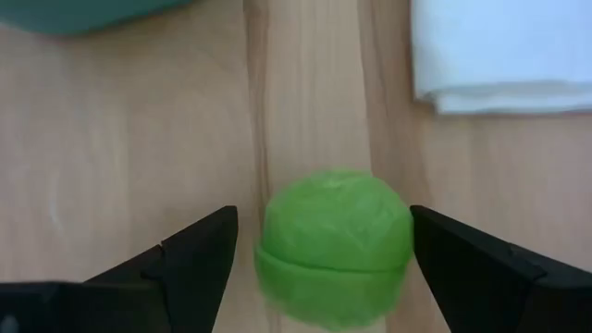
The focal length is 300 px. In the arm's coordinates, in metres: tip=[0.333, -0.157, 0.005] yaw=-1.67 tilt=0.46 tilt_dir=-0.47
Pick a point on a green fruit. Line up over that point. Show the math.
Green fruit: pixel (333, 244)
Spot straight below the gripper: (326, 221)
Error right in the image ~ -0.003 m
Error up in the image ~ -0.005 m
Image right, in the arm's axes = (cos(yaw), sin(yaw)) = (cos(-1.67), sin(-1.67)) = (-0.099, -0.995)
Image up, in the arm's axes = (-sin(yaw), cos(yaw)) = (0.995, -0.099)
Move = error right * image right + error up * image up = -0.003 * (-0.099, -0.995) + (-0.005) * (0.995, -0.099) = (-0.005, 0.003) m
Target = tip + move = (0.333, -0.157) + (-0.005, 0.003) = (0.328, -0.154) m
Distance to move = sqrt((-0.005)**2 + 0.003**2) = 0.006 m
Lined up already (within 0.02 m)? 0.006 < 0.02, so yes
